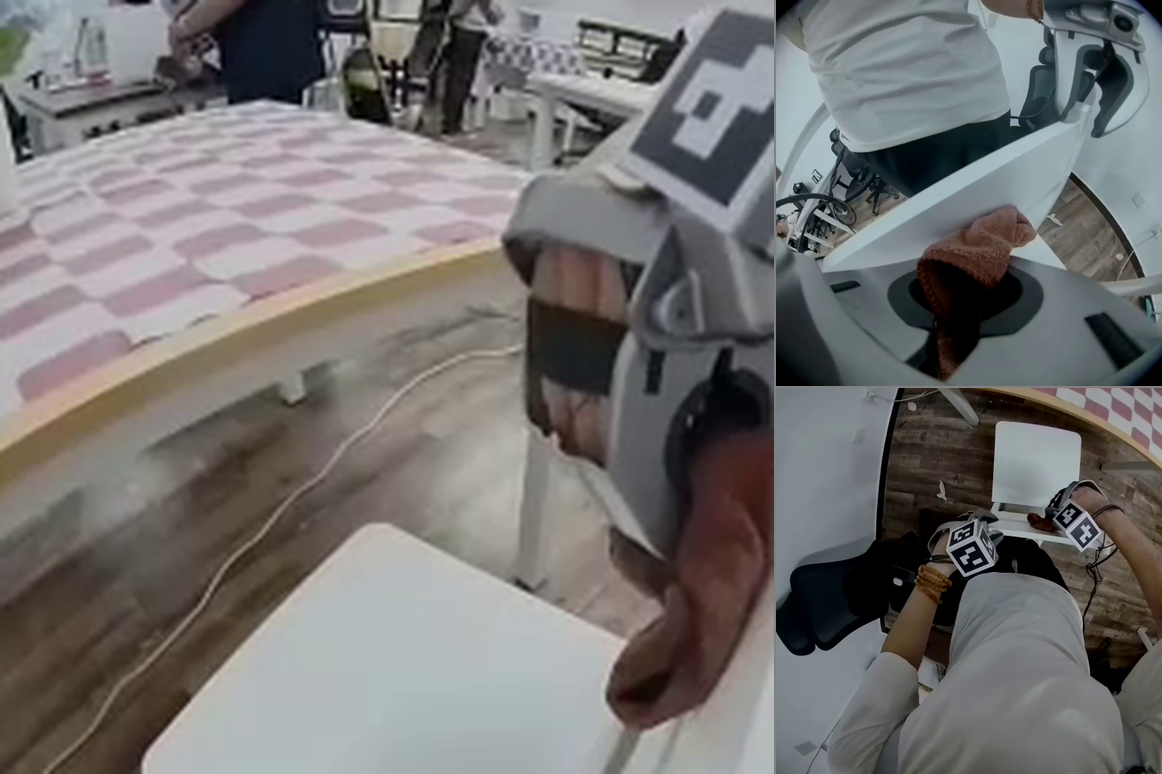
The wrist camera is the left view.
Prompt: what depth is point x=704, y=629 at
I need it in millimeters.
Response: 159 millimeters

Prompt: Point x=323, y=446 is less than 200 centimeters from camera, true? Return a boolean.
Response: True

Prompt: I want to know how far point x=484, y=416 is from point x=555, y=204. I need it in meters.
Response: 1.431 meters

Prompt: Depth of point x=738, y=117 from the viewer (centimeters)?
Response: 12.3 centimeters

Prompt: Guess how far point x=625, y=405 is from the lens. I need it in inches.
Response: 6.4 inches

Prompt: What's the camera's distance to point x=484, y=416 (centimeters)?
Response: 159.1 centimeters

